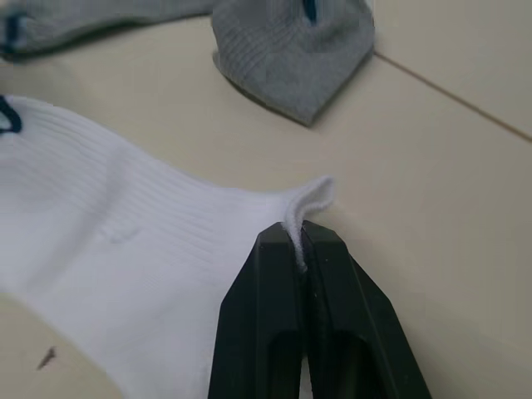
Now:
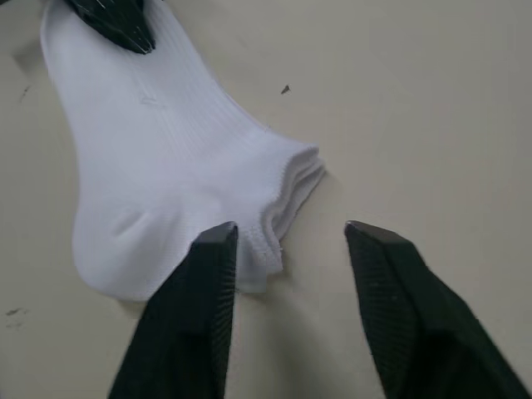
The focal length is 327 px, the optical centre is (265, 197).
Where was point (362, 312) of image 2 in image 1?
on the gripper
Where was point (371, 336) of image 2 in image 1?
on the gripper
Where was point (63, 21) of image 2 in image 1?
out of view
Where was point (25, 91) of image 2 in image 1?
out of view
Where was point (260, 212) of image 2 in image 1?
moved
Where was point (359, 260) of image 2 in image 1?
on the gripper
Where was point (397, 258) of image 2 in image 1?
on the gripper
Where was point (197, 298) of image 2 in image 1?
on the gripper
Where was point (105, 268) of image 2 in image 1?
out of view
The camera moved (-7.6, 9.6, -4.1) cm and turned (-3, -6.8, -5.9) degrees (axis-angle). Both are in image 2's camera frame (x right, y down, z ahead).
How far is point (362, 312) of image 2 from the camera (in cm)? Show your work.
Same point in image 1: it moves with the camera, so can't triangulate
Estimated depth ≈ 9.0 cm
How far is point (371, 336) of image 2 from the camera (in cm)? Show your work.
Same point in image 1: it moves with the camera, so can't triangulate
Estimated depth ≈ 8.0 cm
